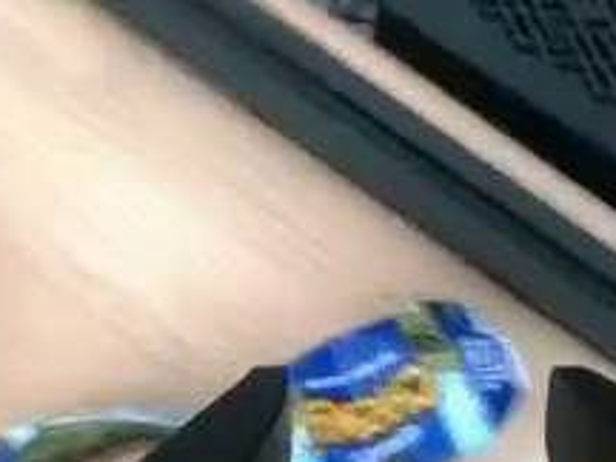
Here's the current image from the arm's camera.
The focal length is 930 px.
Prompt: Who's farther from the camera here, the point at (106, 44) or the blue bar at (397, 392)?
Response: The point at (106, 44).

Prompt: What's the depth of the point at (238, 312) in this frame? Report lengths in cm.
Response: 22.5 cm.

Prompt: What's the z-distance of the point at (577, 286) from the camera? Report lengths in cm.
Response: 20.8 cm.

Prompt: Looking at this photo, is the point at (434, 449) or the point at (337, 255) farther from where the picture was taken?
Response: The point at (337, 255).

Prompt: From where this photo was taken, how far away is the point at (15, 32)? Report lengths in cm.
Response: 23.0 cm.

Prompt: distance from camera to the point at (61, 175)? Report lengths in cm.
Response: 22.7 cm.

